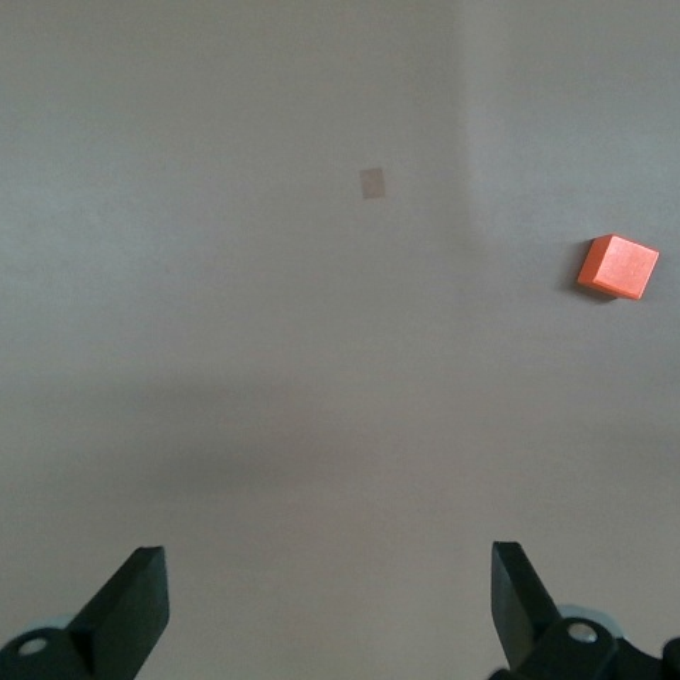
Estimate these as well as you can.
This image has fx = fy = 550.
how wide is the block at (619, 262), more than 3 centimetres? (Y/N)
Y.
